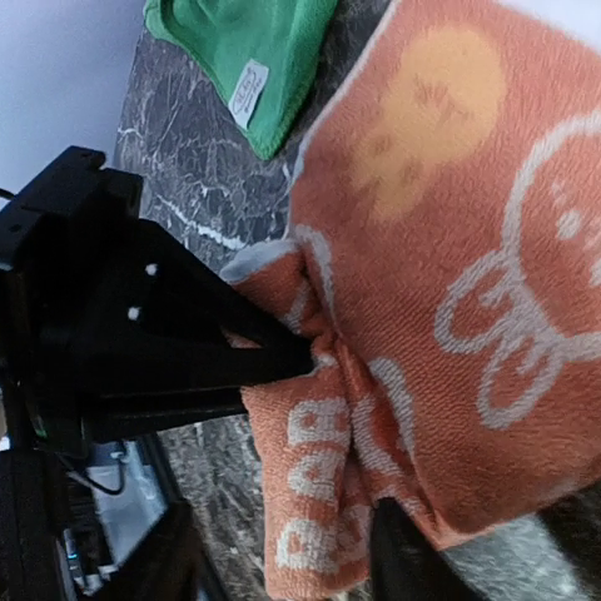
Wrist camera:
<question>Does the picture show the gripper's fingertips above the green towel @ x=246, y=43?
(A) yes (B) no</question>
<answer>(B)</answer>
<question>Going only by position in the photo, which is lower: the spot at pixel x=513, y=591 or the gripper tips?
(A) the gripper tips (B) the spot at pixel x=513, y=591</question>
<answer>(B)</answer>
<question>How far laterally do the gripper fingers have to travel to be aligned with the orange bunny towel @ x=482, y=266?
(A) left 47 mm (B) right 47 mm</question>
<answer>(B)</answer>
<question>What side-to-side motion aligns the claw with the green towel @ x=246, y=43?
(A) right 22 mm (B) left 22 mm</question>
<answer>(B)</answer>
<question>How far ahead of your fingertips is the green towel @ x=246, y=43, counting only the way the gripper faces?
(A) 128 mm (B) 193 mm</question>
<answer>(B)</answer>
